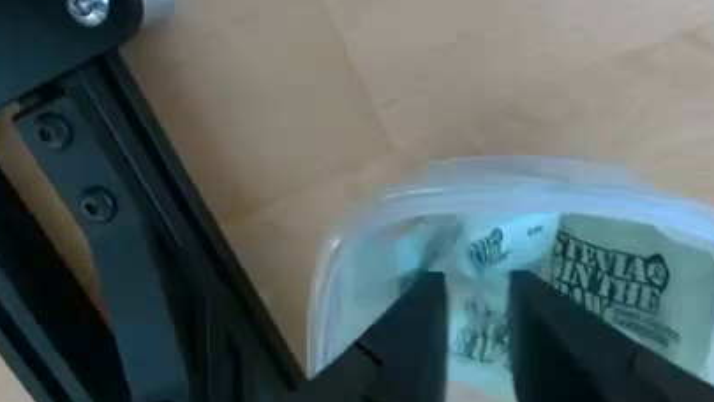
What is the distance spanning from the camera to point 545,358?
0.07m

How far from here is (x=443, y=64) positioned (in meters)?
0.15

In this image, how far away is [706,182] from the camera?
145mm

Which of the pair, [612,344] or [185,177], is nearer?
[612,344]

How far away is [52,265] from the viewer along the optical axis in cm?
18.3

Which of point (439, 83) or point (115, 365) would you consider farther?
point (115, 365)

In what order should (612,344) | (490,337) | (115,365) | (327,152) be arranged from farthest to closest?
(115,365), (327,152), (490,337), (612,344)

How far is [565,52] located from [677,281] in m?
0.06

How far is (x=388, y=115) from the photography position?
0.512 ft

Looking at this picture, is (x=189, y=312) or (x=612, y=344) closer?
(x=612, y=344)

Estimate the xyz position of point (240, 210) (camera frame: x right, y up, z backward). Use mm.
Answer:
(-34, -3, -173)

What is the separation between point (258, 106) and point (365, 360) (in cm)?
10.6

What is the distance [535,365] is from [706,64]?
0.10m

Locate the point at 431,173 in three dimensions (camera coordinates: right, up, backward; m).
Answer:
(0.021, 0.008, -0.157)

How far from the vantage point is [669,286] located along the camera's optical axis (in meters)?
0.12

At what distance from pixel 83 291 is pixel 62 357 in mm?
21

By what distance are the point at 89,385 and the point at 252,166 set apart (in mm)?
86

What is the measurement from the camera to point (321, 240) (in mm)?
172

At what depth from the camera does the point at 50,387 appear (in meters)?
0.18

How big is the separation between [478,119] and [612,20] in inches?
1.63

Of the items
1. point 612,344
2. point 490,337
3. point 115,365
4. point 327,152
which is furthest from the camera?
point 115,365

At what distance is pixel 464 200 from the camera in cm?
11.0

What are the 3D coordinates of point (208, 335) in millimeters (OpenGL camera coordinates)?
(-38, -35, -152)
